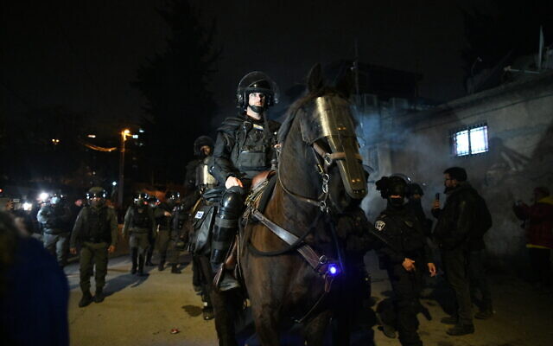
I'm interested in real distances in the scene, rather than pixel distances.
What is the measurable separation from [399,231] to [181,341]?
12.7 ft

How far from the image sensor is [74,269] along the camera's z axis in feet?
34.7

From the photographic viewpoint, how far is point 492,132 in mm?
10859

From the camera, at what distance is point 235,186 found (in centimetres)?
341

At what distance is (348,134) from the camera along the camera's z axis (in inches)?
86.5

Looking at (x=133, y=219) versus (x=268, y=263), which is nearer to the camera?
(x=268, y=263)

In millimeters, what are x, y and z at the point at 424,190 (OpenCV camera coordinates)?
(6222, 744, 13453)

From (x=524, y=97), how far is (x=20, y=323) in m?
12.8

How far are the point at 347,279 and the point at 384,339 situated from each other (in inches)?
113

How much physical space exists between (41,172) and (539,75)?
39.0 meters

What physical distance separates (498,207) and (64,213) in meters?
13.4

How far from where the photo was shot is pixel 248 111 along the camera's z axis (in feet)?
13.3

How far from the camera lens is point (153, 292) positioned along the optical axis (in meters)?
7.89

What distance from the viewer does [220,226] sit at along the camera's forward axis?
10.9 ft

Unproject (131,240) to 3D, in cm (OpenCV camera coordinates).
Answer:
(-449, 210, 994)

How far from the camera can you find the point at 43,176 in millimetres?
33094

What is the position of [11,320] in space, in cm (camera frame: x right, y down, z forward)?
(-93, 52, 113)

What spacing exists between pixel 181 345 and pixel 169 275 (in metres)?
5.16

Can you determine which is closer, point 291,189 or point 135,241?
point 291,189

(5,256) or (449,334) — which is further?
(449,334)

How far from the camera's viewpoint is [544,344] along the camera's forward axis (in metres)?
4.87

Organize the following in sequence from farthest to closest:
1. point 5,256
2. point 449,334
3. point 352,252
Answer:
point 449,334 > point 352,252 > point 5,256

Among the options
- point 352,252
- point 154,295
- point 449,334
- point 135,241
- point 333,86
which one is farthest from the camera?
point 135,241
